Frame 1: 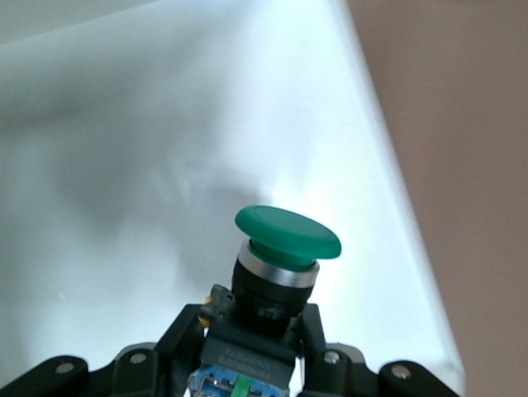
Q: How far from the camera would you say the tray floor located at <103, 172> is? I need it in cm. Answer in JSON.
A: {"result_cm": 26.3}
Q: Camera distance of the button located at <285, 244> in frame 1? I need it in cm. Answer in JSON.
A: {"result_cm": 13.6}
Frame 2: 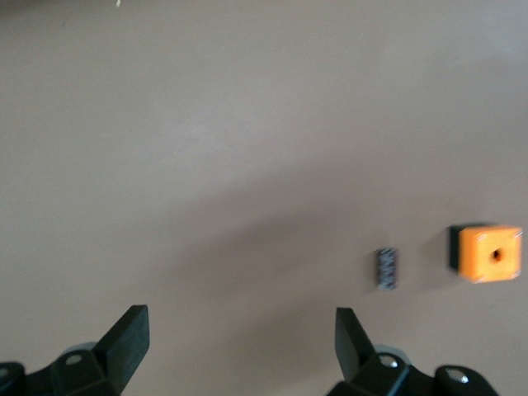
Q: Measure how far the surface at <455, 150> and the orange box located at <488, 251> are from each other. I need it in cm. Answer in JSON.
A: {"result_cm": 17.1}
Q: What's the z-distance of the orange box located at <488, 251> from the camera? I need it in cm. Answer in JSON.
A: {"result_cm": 49.1}
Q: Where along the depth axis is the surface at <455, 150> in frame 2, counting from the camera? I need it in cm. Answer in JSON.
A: {"result_cm": 53.0}
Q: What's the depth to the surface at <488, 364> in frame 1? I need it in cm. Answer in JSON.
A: {"result_cm": 30.2}
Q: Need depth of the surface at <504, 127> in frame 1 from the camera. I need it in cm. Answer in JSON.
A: {"result_cm": 29.4}
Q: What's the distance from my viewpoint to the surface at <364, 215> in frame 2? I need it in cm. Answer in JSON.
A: {"result_cm": 52.3}
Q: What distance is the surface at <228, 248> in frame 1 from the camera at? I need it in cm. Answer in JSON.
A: {"result_cm": 27.2}
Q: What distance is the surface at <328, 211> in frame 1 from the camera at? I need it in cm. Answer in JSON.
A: {"result_cm": 27.7}
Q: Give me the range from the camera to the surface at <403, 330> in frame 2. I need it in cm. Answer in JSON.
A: {"result_cm": 55.7}
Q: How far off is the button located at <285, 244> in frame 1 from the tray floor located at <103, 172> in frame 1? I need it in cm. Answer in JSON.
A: {"result_cm": 17.4}
